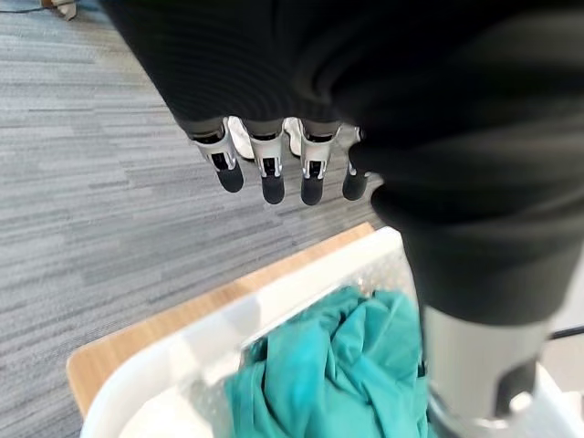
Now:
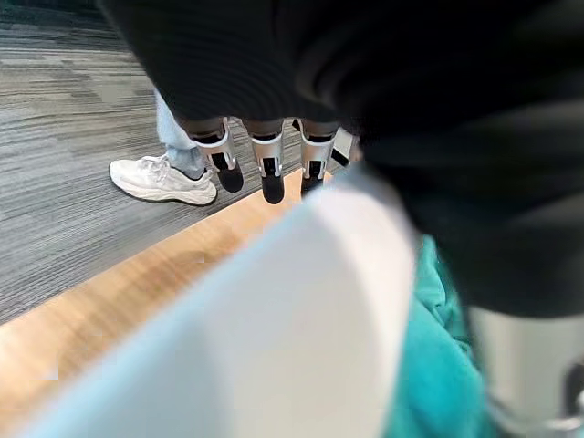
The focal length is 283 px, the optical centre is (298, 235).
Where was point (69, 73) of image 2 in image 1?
hidden
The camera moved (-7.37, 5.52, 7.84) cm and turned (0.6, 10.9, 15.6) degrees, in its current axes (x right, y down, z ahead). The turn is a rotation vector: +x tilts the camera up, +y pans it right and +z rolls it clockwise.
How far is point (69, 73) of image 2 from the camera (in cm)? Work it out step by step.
Match in image 1: hidden, so can't triangulate
Depth ≈ 96.2 cm
